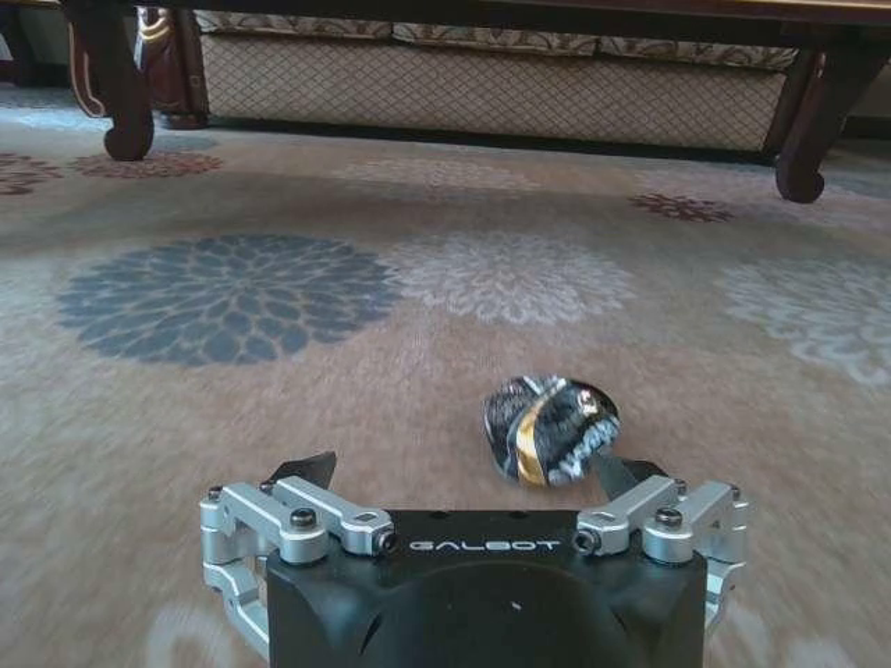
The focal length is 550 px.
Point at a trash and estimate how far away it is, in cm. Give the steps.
Pixel: (549, 430)
Edge pixels: (485, 431), (618, 431)
Size in pixels = 618 − 485 = 133 px
Physical size ≈ 9.1 cm
Distance = focal length × physical size / size in pixels = 550 × 9.1 / 133 = 37.6 cm
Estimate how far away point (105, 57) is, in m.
1.104
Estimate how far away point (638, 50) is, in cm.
147.0
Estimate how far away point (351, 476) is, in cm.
37.0
